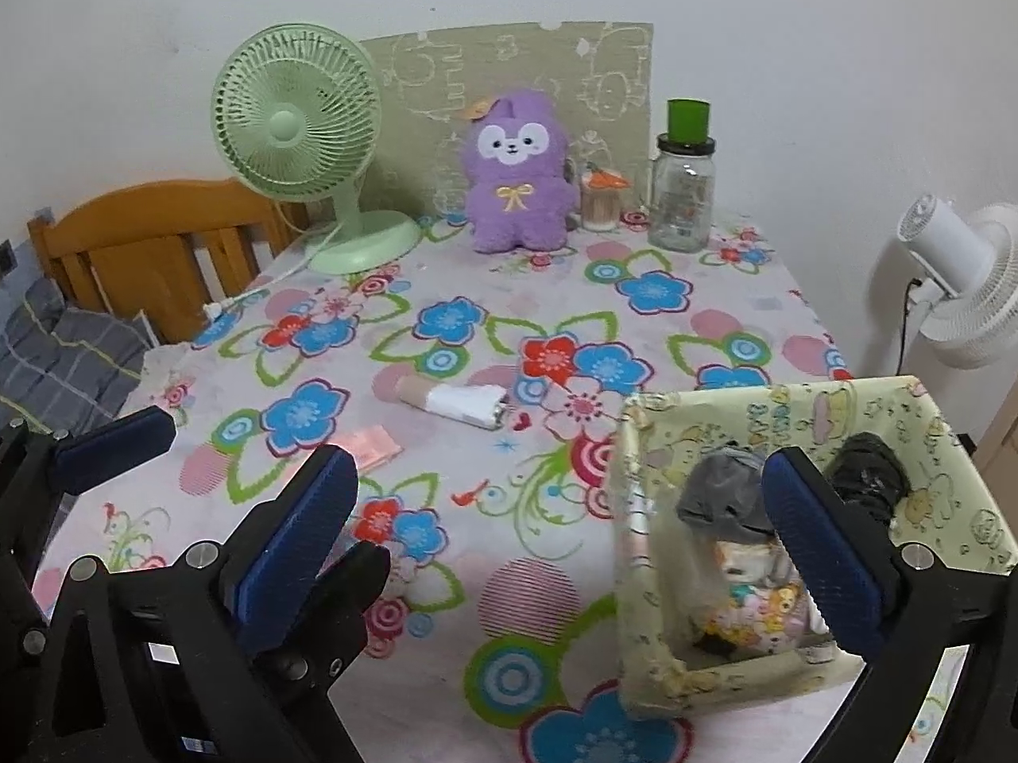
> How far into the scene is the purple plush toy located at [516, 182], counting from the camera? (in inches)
Around 23.3 in
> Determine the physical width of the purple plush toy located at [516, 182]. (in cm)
Around 13.3 cm
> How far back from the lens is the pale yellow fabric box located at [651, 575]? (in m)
Around 0.170 m
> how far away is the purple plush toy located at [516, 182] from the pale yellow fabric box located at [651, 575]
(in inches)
Around 19.9 in
